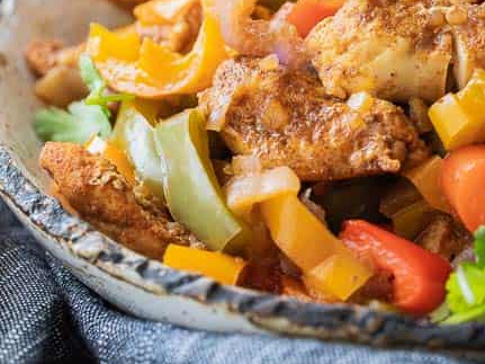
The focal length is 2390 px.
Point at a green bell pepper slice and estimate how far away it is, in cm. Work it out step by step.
Position in the image: (194, 182)
Opposite edges: (171, 117), (219, 251)
Size in the image = sqrt((219 - 171)^2 + (251 - 117)^2) = 142 px
Real size: about 2.9 cm
Depth = focal length * real size / size in the image = 2390 * 2.9 / 142 = 48.8 cm
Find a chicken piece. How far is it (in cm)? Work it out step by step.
Position in the image: (306, 124)
Opposite edges: (199, 94), (421, 153)
Size in the image = sqrt((421 - 199)^2 + (153 - 94)^2) = 230 px
Real size: about 4.7 cm
Depth = focal length * real size / size in the image = 2390 * 4.7 / 230 = 48.8 cm
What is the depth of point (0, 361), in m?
0.489
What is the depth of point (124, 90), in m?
0.514
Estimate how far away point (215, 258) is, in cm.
47.8
